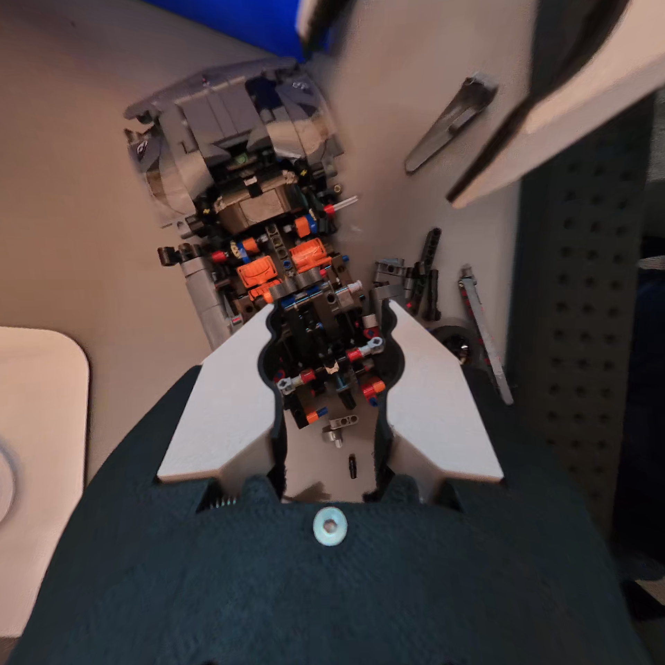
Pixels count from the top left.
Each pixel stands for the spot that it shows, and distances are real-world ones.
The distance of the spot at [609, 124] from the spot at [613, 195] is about 52 mm.
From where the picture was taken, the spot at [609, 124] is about 213 mm away.
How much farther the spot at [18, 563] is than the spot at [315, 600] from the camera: 162 mm.
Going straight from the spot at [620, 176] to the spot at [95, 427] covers 443 mm.
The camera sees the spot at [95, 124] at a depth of 197 mm.
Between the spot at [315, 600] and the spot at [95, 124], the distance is 294 mm.
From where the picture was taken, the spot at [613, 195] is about 217 mm away.
